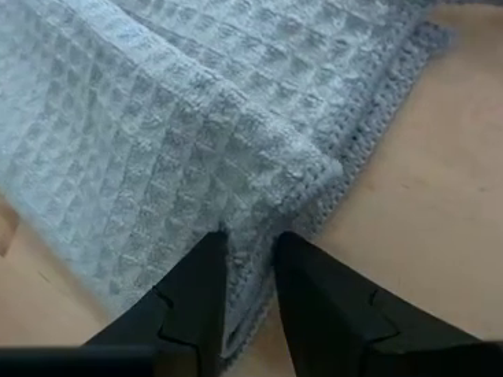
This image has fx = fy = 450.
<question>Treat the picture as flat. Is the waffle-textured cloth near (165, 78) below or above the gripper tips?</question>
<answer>above</answer>
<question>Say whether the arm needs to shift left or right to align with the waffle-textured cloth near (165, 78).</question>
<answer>left</answer>
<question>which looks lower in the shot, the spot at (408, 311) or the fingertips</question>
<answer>the spot at (408, 311)</answer>
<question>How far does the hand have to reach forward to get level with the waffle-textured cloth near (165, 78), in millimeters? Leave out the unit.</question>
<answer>18</answer>
